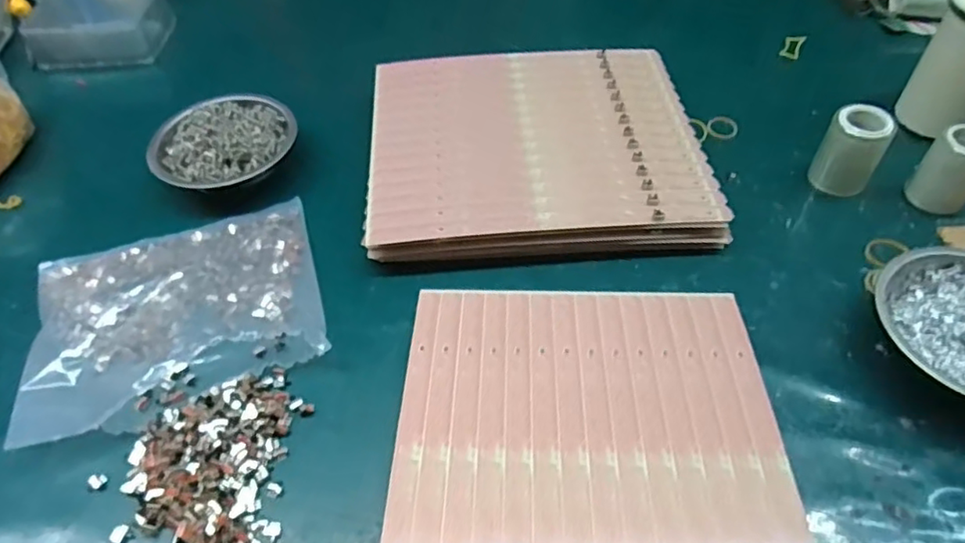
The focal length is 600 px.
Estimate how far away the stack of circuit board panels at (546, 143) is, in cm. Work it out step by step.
Endpoints: (364, 213), (726, 198)
Real span ≈ 32.7 cm
Apparent span = √((726 - 364)² + (213 - 198)²) = 362 px
Depth = focal length · real span / apparent span = 600 · 32.7 / 362 = 54.2 cm
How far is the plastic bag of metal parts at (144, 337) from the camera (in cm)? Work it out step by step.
Endpoints: (14, 401), (326, 320)
Real span ≈ 24.4 cm
Apparent span = √((326 - 14)² + (401 - 320)²) = 322 px
Depth = focal length · real span / apparent span = 600 · 24.4 / 322 = 45.5 cm
